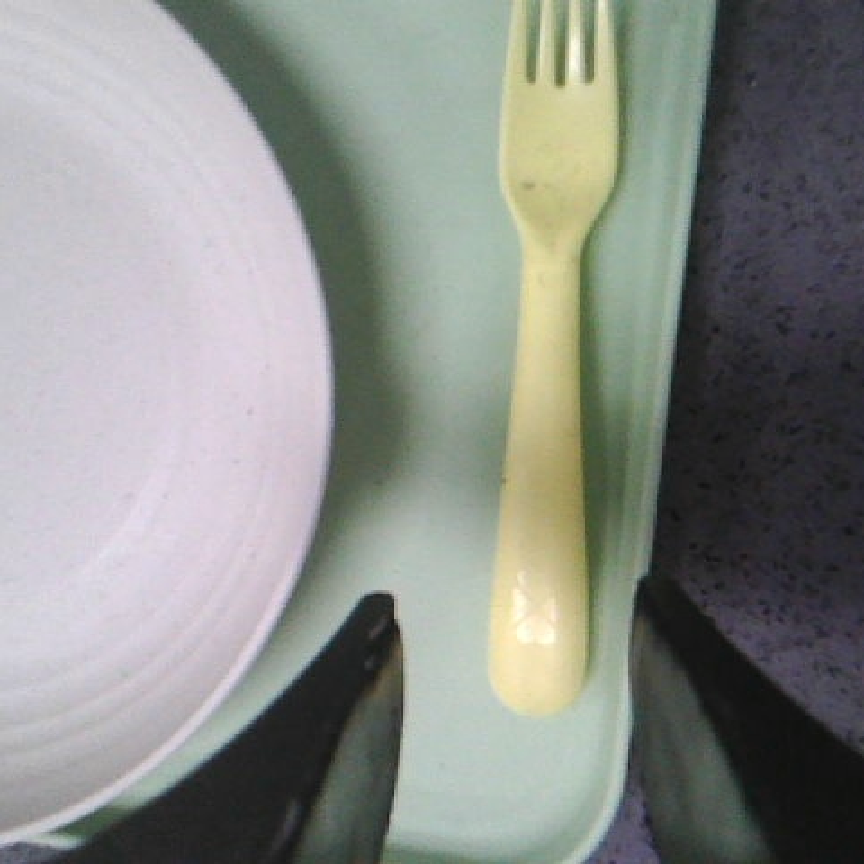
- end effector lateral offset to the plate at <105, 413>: 9.5 centimetres left.
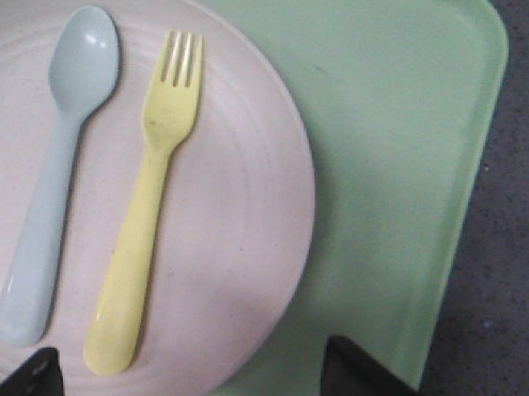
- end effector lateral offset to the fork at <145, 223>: 2.5 centimetres left.
